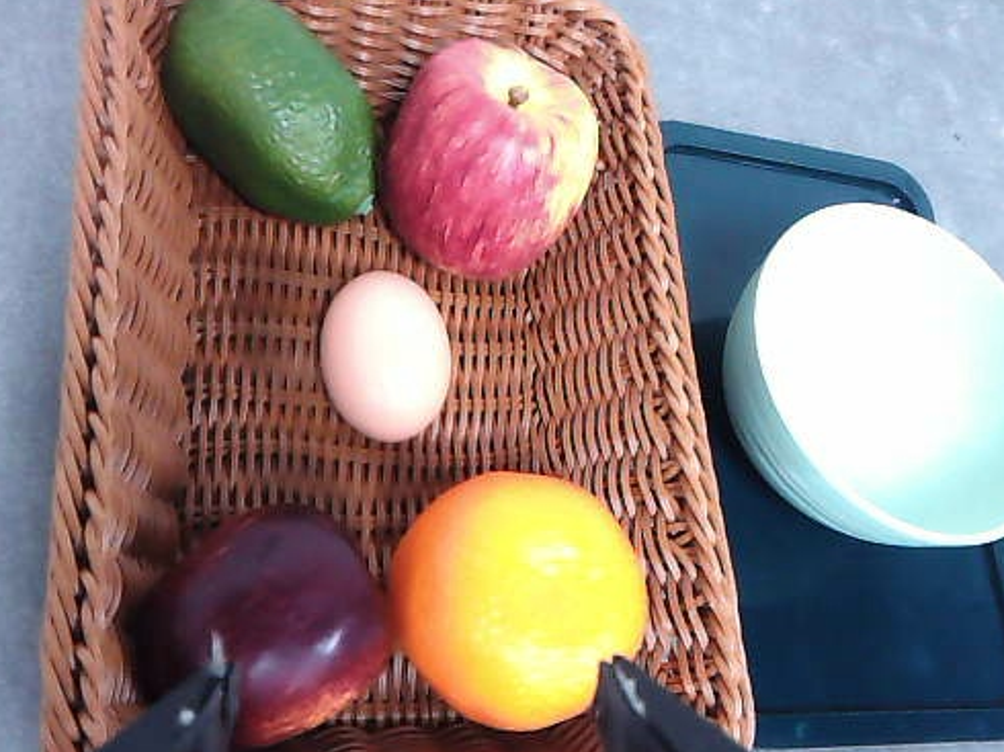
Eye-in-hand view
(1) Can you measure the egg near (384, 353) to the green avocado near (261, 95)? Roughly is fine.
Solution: approx. 90 mm
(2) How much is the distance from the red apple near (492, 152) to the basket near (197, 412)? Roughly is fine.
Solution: approx. 127 mm
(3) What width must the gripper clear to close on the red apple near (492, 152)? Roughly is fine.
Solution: approx. 67 mm
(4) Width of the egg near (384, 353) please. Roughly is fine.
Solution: approx. 42 mm
